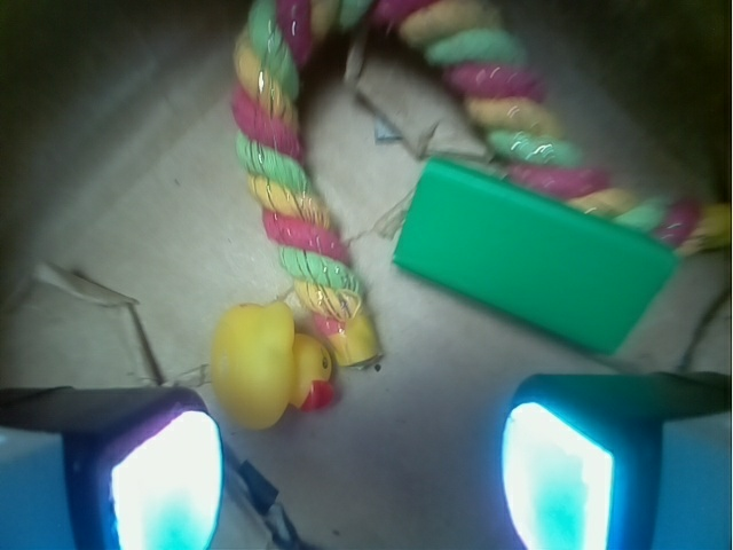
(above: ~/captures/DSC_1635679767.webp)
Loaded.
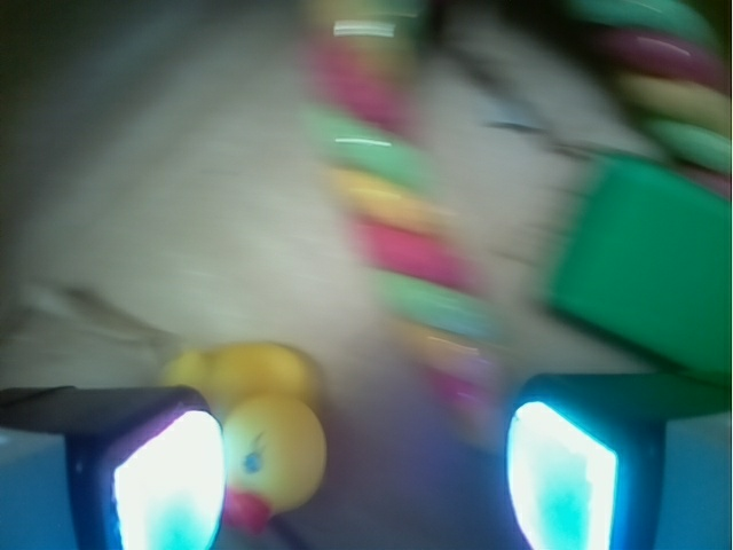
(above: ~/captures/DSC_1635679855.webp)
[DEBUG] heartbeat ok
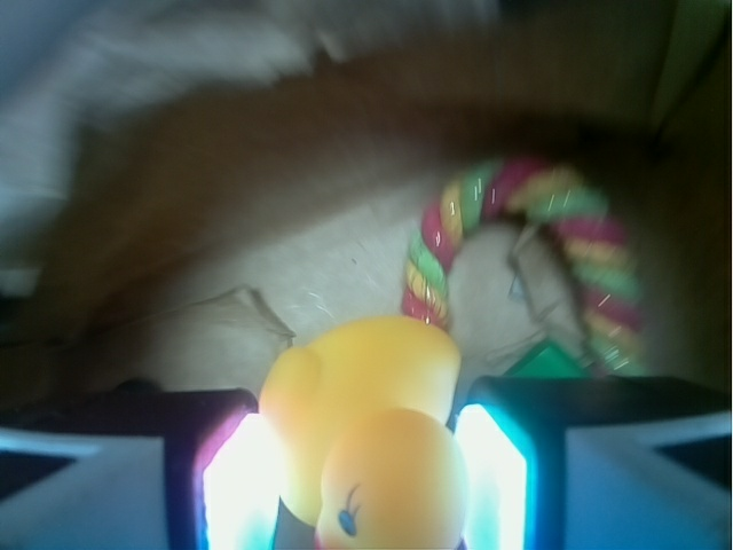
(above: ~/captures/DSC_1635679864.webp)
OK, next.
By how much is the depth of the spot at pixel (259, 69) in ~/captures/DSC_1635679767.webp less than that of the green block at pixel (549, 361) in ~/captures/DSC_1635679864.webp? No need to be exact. 31 millimeters
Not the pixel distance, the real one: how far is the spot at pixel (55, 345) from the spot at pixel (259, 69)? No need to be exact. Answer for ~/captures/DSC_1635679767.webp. 109 millimeters
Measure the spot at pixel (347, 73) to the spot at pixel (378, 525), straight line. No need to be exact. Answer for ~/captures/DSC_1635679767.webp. 132 millimeters
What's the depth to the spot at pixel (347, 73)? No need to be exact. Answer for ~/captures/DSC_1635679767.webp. 110 millimeters
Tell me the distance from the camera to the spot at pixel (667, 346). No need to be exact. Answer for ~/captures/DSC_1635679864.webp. 134 millimeters
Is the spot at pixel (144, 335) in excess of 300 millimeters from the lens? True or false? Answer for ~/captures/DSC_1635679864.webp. false
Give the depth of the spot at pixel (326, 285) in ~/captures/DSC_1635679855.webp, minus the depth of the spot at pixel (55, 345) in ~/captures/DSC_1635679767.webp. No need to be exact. -41 millimeters
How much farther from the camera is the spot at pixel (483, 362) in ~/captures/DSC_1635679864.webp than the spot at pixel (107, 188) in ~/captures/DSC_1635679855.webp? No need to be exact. 65 millimeters
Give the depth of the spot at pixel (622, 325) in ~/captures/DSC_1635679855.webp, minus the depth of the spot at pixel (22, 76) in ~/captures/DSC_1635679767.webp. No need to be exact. -35 millimeters
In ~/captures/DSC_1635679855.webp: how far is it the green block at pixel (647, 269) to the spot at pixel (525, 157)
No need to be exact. 33 millimeters
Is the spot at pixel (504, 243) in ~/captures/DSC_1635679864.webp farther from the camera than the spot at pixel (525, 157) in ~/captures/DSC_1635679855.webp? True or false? true
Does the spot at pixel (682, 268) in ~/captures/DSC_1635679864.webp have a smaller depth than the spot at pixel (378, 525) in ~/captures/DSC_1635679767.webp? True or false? false
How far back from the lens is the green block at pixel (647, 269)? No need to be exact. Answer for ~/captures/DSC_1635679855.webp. 60 millimeters
